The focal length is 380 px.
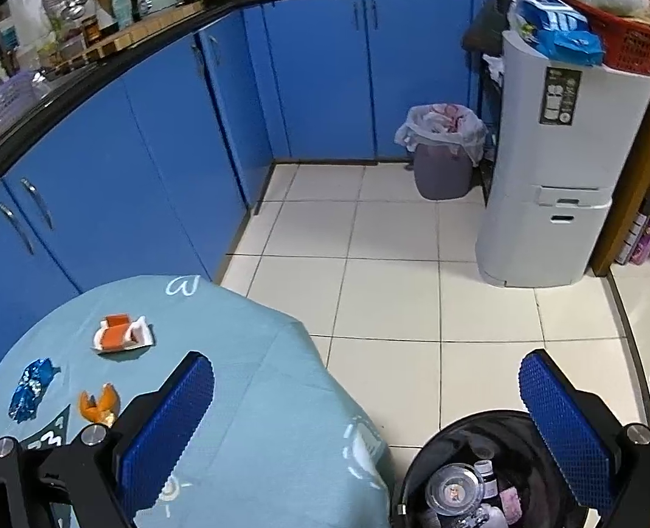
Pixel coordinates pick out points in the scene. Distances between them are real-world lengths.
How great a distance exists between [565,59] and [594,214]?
0.470 metres

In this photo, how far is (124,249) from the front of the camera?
0.764 meters

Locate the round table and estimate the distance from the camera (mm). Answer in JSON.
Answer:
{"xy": [258, 472], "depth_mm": 256}

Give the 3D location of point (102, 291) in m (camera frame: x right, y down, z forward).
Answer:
(-0.294, 0.036, 0.430)

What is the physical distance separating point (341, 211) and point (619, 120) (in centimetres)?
99.7

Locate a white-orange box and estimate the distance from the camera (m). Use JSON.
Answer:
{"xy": [124, 336], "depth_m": 0.335}

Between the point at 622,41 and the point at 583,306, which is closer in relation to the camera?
the point at 622,41

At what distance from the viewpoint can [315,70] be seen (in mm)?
1289

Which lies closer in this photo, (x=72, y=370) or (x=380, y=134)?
(x=72, y=370)

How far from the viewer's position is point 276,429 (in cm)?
28.0

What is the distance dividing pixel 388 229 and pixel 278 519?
113.8cm

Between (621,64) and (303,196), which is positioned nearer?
(621,64)

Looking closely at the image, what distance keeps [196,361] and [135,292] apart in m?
0.367

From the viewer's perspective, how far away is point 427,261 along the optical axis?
1.163 m

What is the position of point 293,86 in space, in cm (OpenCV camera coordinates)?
(-13.5, -69.5, 135.7)

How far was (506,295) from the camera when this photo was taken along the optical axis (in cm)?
102.6

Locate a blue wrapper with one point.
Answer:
[31, 390]

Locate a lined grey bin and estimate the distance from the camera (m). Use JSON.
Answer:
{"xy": [443, 162], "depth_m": 1.236}

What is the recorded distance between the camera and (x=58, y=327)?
1.304ft

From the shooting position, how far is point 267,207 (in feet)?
4.838

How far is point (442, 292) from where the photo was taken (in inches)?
42.33
